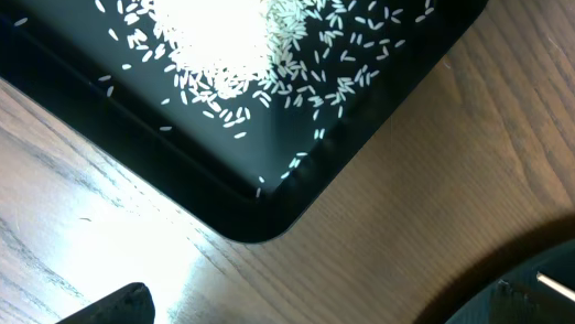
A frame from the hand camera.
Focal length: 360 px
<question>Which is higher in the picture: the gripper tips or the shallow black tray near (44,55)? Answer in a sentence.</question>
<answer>In the picture, the shallow black tray near (44,55) appears higher than the gripper tips.</answer>
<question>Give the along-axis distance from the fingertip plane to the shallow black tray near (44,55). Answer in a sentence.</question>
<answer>Depth-wise, along the approach, the shallow black tray lies in front of the fingers by 11.3 centimetres.</answer>
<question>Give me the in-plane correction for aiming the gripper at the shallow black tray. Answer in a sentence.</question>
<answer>In the plane perpendicular to the gripper's axis, the tool must move to align with the shallow black tray by 13.8 centimetres to the left and 4.7 centimetres up.</answer>
